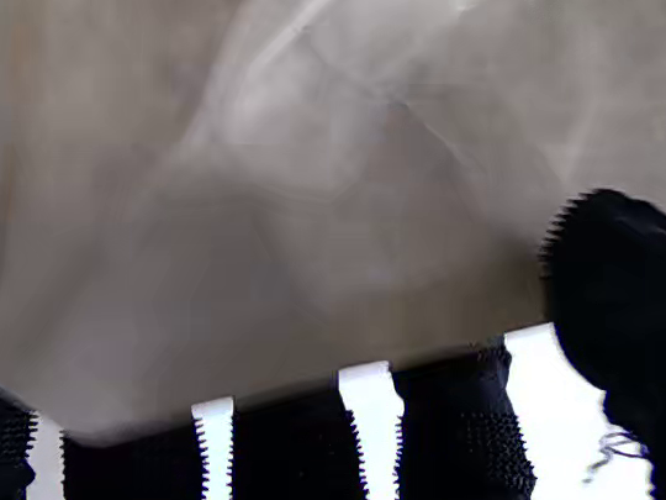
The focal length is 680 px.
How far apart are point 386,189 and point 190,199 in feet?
0.099

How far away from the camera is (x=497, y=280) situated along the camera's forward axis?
0.107m

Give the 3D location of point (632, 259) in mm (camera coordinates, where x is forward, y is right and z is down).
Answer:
(76, 33, 1)

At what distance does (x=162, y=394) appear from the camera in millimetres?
90

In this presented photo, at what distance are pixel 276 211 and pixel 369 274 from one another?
16 millimetres

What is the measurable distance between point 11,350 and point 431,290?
5.9 centimetres

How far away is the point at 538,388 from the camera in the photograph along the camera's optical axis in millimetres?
555

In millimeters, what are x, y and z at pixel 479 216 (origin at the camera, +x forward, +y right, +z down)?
(109, 23, -5)

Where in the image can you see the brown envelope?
[279,74]

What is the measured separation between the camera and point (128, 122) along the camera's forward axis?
3.53 inches

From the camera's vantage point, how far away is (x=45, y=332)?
3.38 inches

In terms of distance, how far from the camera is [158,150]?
0.091 m

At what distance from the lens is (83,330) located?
0.087m

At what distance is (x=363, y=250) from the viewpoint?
0.100m
